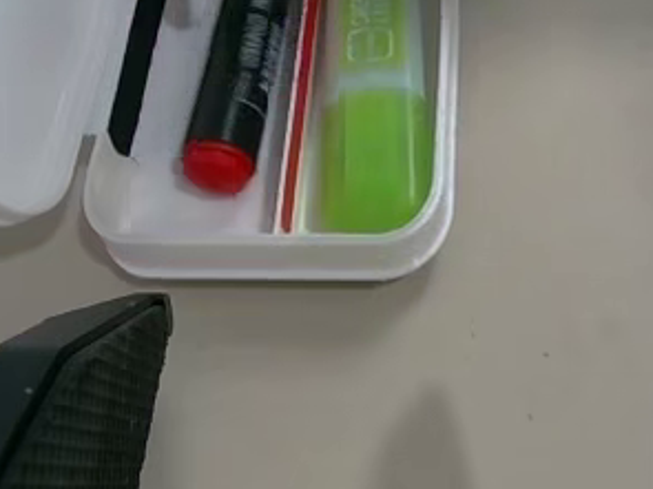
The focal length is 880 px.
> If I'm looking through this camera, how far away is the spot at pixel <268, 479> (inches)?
I'd say 7.7 inches.
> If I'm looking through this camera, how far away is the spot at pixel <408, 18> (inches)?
I'd say 9.1 inches.
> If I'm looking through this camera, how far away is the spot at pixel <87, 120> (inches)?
I'd say 9.4 inches.
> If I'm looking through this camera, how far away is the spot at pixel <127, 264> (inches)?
I'd say 8.8 inches.
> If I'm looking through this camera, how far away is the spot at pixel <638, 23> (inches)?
I'd say 9.1 inches.
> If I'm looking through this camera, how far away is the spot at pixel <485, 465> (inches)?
I'd say 7.2 inches.
